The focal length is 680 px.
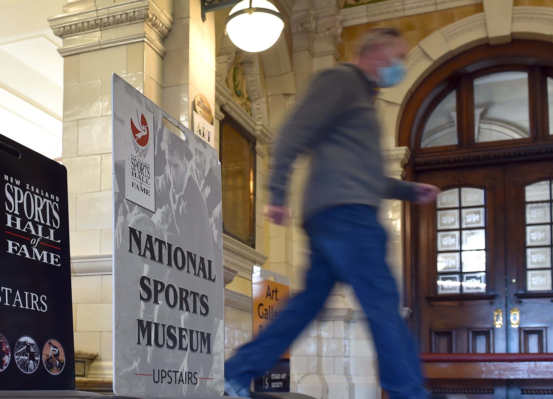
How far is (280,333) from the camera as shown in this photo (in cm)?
216

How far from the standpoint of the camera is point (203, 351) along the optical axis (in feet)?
7.22

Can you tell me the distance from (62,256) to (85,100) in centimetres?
279

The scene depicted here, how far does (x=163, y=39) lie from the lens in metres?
5.10

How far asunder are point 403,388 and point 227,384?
21.7 inches

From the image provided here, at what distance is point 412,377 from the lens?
6.49 ft

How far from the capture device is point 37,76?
937 centimetres

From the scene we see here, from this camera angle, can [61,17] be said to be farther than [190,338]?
Yes

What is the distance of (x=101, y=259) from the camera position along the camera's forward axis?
173 inches

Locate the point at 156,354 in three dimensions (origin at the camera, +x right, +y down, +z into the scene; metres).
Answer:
(-0.33, 0.43, 1.89)

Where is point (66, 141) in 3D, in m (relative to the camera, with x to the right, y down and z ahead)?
(-1.46, -0.41, 4.75)

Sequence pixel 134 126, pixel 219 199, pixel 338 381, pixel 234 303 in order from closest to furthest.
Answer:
1. pixel 134 126
2. pixel 219 199
3. pixel 234 303
4. pixel 338 381

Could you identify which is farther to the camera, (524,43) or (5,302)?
(524,43)

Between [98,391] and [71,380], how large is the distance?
6.54 ft

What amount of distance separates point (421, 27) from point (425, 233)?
7.76ft

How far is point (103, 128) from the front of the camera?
4.67m

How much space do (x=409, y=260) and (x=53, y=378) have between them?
19.1ft

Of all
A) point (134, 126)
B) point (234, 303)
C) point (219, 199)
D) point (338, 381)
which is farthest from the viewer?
point (338, 381)

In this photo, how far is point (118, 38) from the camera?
190 inches

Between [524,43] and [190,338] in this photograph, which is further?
[524,43]

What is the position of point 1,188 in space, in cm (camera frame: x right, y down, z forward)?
(-82, -3, 204)

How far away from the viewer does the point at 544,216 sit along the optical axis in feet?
24.2

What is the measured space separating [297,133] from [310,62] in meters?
5.88
